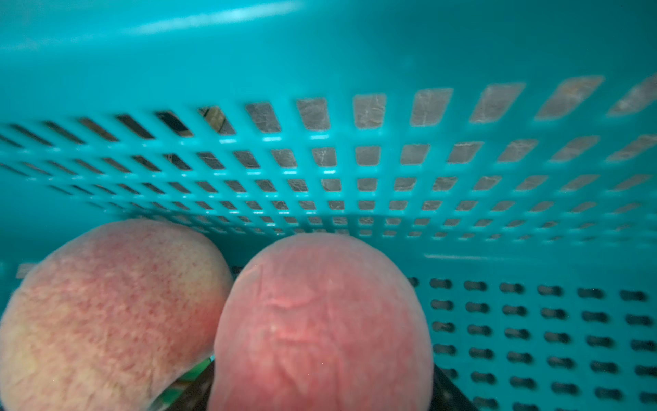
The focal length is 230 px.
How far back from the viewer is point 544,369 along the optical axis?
96mm

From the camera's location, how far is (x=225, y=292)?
0.304 feet

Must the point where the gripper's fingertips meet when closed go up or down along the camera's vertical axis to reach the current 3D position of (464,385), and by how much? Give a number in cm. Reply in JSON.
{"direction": "down", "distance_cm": 2.3}

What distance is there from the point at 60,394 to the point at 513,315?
0.527 ft

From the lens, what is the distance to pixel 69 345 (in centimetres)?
6.3

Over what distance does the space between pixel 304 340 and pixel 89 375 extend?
0.200 feet

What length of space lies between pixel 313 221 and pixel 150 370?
6.8 cm

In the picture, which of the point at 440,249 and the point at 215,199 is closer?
the point at 215,199

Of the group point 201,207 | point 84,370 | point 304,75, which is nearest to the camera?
point 304,75

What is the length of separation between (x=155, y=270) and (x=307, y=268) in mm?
55

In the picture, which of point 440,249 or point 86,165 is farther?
point 440,249

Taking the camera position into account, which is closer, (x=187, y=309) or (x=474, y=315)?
(x=187, y=309)

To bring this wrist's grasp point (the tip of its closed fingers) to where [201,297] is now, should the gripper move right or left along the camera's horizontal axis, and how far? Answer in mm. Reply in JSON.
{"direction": "left", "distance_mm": 45}

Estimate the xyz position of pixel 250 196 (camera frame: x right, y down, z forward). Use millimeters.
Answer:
(-24, -3, 79)

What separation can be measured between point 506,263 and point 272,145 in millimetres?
115

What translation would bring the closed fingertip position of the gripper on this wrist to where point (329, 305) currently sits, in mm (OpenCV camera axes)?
(1, -26, -36)

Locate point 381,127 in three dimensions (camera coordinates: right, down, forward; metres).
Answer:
(0.012, -0.014, 0.045)

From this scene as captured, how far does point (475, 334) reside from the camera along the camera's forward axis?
0.339 ft

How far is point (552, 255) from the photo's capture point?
0.325ft

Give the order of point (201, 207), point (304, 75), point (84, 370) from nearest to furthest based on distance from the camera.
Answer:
point (304, 75), point (84, 370), point (201, 207)

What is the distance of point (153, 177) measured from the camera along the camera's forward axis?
2.92 inches

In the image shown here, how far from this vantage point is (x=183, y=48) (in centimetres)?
3.4

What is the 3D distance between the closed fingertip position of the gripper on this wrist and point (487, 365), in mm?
74

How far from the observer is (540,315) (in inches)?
3.93

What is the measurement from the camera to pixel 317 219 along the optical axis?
9.5 centimetres

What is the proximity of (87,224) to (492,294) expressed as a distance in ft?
0.630

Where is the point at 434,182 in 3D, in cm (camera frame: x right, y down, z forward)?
(3.0, -0.6, 6.1)
